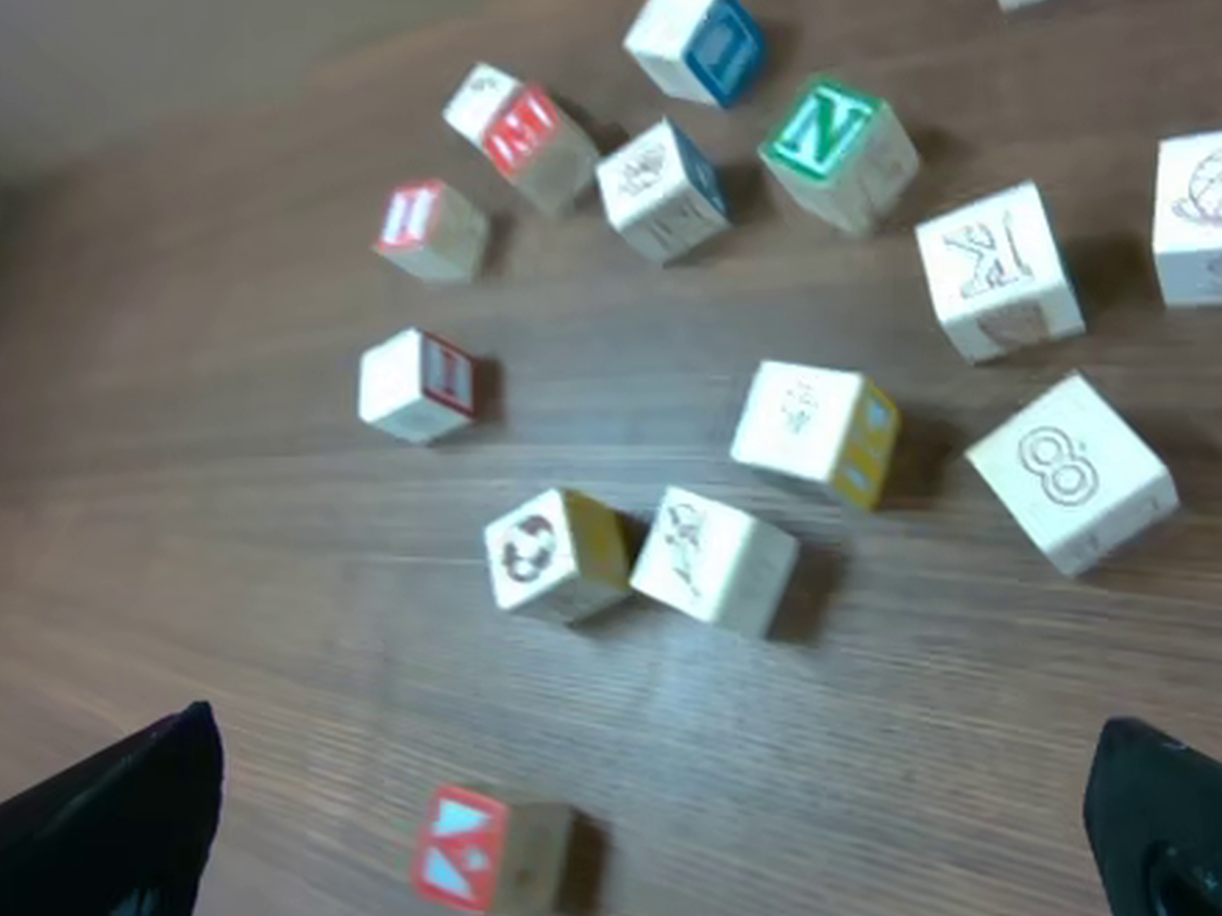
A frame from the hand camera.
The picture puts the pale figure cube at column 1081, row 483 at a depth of 19.0 cm.
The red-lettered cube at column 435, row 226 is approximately 4.1 cm in width.
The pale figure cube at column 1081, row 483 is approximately 2.9 cm in width.
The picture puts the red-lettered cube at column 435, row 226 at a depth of 35.8 cm.
